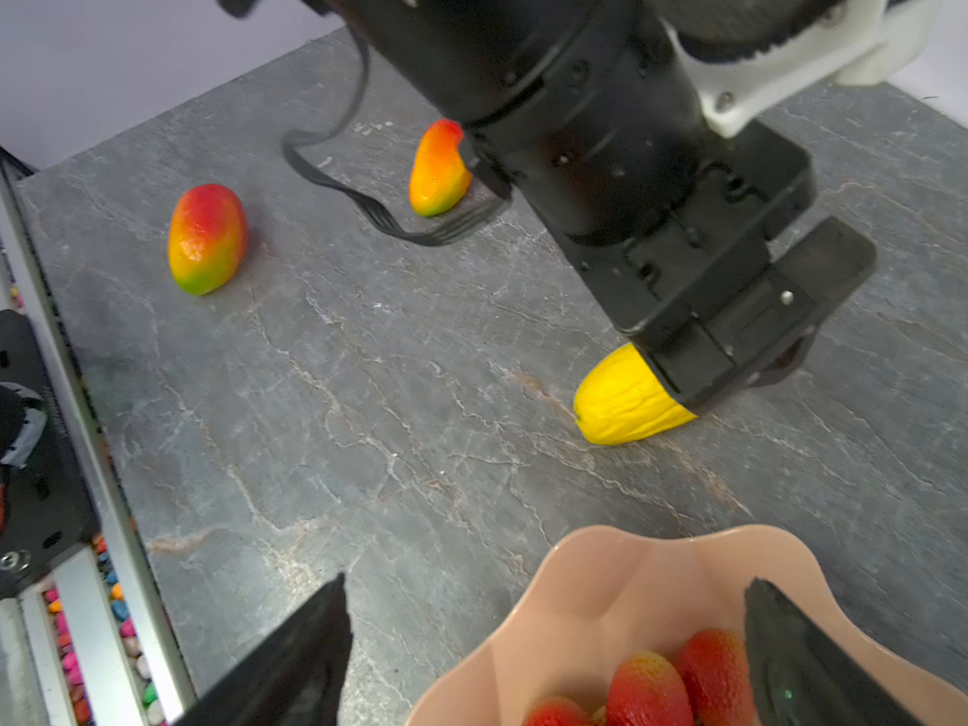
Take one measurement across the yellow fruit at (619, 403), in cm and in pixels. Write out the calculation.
Real span: about 5.1 cm
Endpoints: (590, 371), (649, 436)
Span in the image = sqrt((649 - 590)^2 + (436 - 371)^2) = 88 px
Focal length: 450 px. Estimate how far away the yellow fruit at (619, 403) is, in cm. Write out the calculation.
Depth = focal length * real span / span in the image = 450 * 5.1 / 88 = 26.1 cm
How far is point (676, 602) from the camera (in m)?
0.23
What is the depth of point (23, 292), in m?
0.36
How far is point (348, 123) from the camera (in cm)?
43.7
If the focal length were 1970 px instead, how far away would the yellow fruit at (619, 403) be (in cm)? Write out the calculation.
Depth = focal length * real span / span in the image = 1970 * 5.1 / 88 = 114.2 cm
